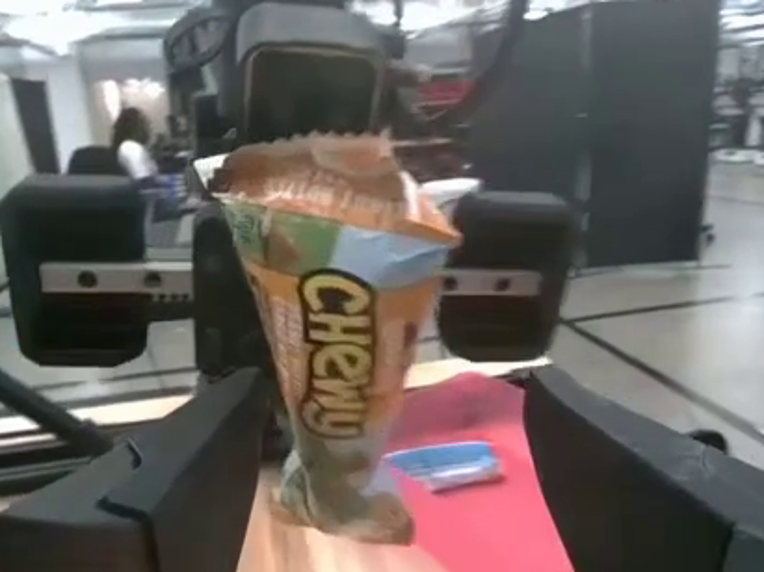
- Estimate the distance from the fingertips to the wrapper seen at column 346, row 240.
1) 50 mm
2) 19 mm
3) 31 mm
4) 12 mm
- 3) 31 mm
